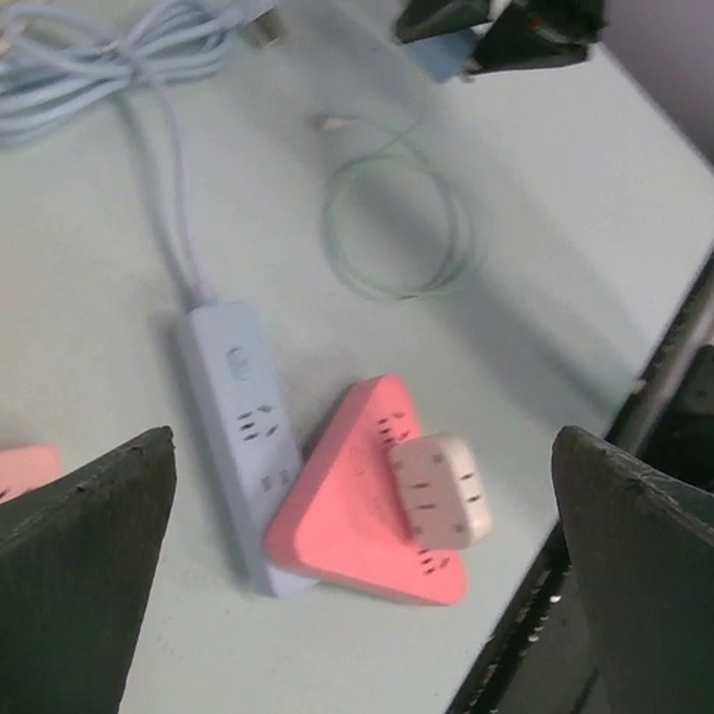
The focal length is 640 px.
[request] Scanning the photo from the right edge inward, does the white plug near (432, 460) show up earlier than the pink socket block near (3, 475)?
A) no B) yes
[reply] B) yes
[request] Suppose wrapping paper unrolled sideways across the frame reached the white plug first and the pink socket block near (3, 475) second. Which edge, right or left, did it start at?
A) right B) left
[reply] A) right
